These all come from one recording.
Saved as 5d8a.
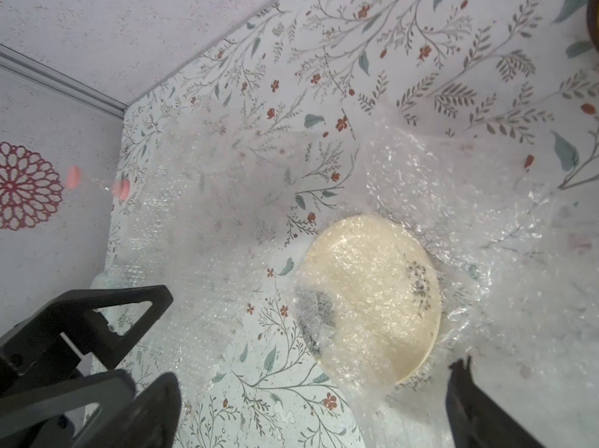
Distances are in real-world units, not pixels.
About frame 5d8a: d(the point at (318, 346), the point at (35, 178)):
72.7 cm
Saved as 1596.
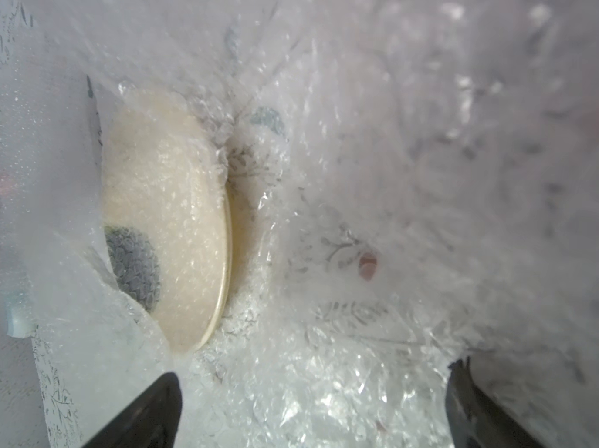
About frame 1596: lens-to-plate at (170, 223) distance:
19.7 cm
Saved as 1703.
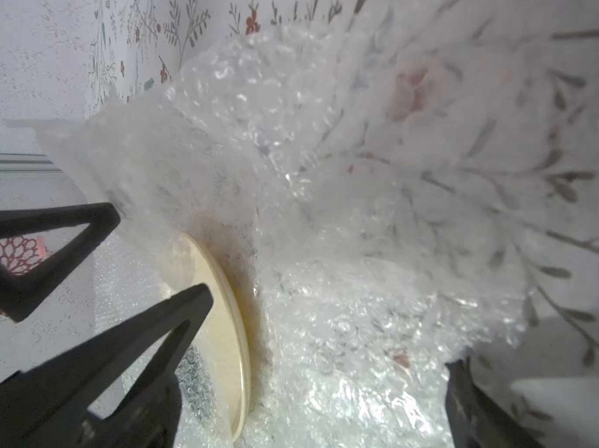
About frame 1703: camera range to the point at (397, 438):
12.0 cm
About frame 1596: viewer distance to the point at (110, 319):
30.5 cm
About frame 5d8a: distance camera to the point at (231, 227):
44.0 cm
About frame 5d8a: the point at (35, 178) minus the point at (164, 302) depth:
42.2 cm
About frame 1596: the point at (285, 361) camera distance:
14.9 cm
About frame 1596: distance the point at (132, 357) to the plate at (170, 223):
15.8 cm
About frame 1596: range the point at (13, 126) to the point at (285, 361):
62.6 cm
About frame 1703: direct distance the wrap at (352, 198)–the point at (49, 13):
60.4 cm
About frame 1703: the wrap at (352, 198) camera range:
12.4 cm
